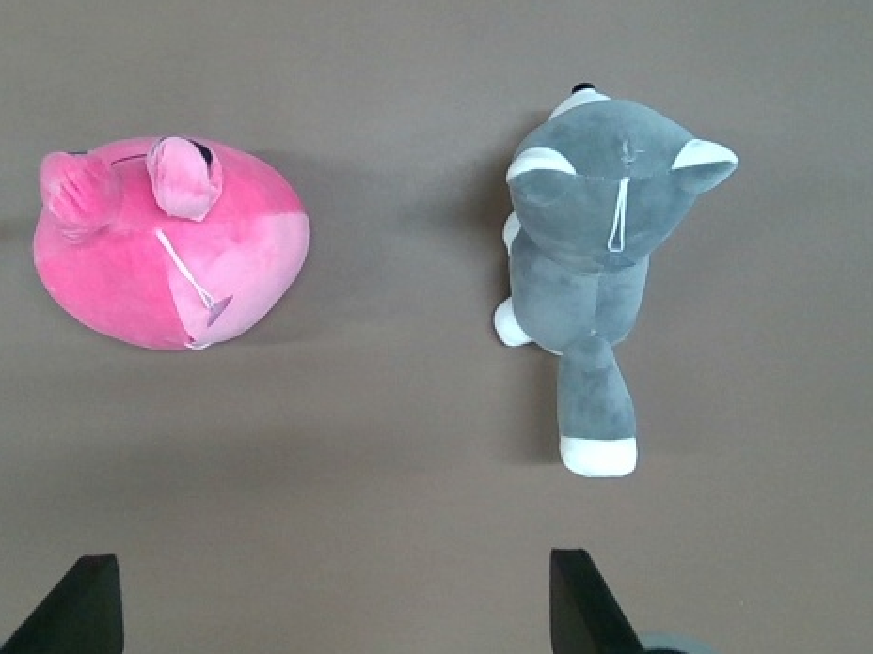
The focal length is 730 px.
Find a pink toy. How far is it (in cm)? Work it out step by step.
Position in the image: (174, 239)
Endpoints: (34, 243), (307, 243)
Size in pixels = 307 - 34 = 273 px
Actual size ~ 18.5 cm
Distance from the camera = focal length * actual size / size in pixels = 730 * 18.5 / 273 = 49.5 cm
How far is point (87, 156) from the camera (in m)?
0.419
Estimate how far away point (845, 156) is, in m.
0.601
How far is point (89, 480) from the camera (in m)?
0.614
